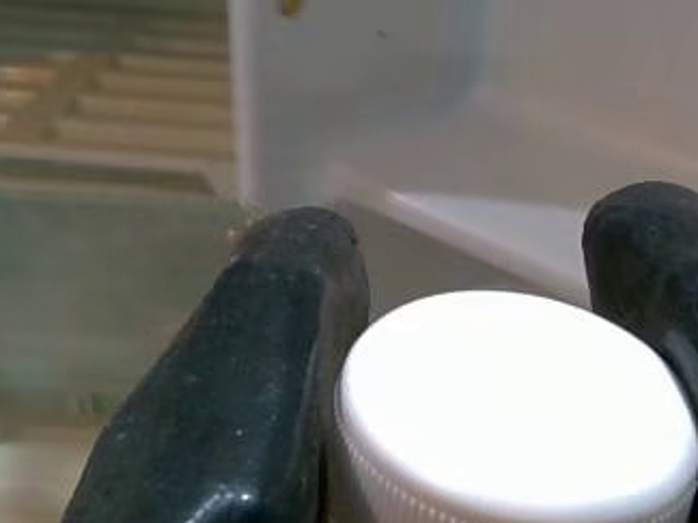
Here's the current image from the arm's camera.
**Please report the distance between the lens and pixel (440,485).**
It's about 6.0 cm away.

**I'd like the distance from the camera to pixel (470,65).**
Its depth is about 27.8 cm.

**What's the depth to pixel (522,33)?**
26.4 cm from the camera.

**What's the depth to pixel (649,414)?**
Roughly 6.4 cm from the viewpoint.

**please estimate depth for pixel (304,255)**
Around 8.1 cm.

**Does pixel (457,463) lie beyond 3 cm of the camera? Return a boolean.**
true

